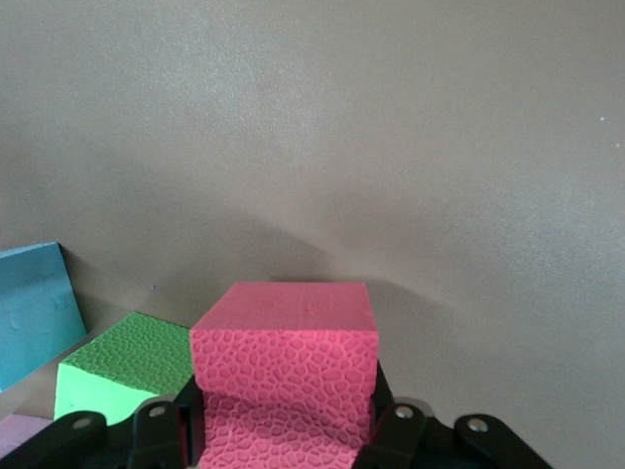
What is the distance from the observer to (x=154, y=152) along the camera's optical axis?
20.7 centimetres

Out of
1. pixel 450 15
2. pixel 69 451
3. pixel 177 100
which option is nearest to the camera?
pixel 69 451

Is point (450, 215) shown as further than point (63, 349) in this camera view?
No

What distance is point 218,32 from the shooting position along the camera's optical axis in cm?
19.1

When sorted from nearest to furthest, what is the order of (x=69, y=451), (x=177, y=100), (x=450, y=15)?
(x=69, y=451)
(x=450, y=15)
(x=177, y=100)

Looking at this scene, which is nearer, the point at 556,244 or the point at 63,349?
the point at 556,244

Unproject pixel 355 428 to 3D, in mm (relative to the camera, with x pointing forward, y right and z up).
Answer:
(129, 14, -65)

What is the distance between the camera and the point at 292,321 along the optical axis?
133 mm

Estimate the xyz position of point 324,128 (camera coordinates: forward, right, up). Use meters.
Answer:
(0.195, 0.006, 0.052)

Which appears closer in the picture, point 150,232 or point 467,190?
point 467,190

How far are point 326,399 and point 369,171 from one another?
112mm

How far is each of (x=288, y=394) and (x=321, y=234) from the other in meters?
0.095

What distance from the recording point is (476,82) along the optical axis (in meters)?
0.183

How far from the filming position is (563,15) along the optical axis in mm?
173

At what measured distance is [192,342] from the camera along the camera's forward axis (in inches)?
4.97

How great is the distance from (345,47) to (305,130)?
4.3 cm

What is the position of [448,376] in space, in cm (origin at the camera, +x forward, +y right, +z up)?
(21.3, 7.5, -7.9)

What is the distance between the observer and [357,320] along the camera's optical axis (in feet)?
0.441

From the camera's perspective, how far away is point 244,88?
0.195 meters

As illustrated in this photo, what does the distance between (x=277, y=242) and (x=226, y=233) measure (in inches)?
1.12

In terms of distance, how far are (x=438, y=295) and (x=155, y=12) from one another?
20.1 centimetres

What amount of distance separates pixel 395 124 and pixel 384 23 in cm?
4.6

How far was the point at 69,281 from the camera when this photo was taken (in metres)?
0.227
